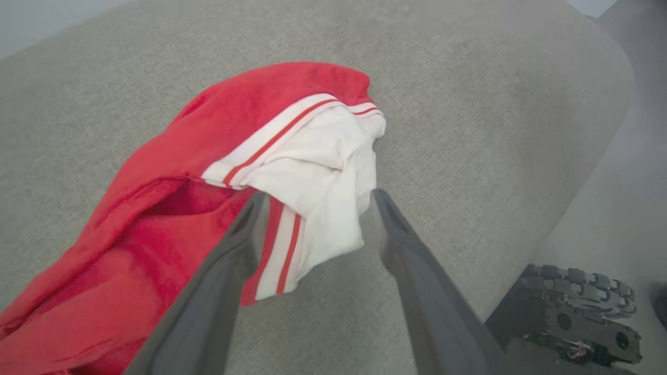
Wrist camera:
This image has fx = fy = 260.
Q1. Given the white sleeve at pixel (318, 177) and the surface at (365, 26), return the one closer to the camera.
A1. The white sleeve at pixel (318, 177)

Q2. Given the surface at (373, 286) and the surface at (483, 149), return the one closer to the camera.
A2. The surface at (373, 286)

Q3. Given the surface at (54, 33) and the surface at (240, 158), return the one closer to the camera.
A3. The surface at (240, 158)

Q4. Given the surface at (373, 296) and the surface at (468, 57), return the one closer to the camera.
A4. The surface at (373, 296)

